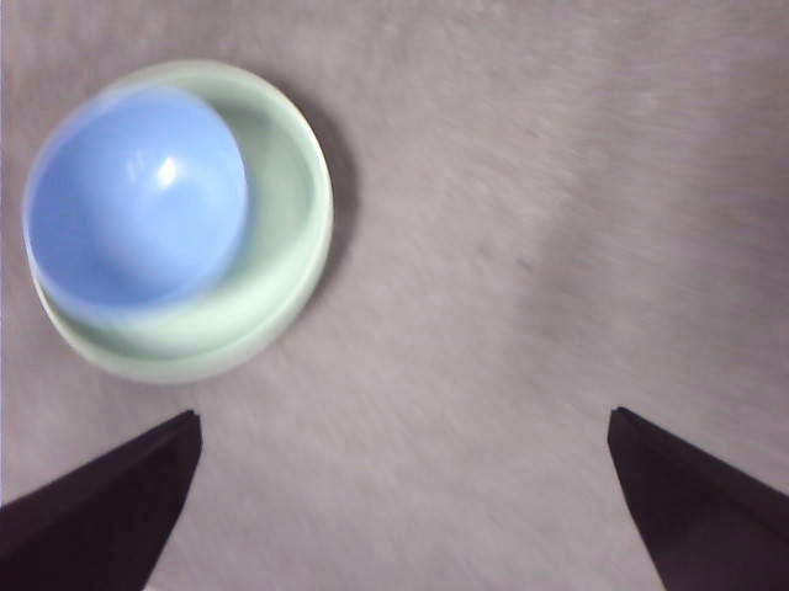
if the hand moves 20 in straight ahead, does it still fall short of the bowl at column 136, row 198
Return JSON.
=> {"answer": false}
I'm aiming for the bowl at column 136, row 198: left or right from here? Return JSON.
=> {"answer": "left"}
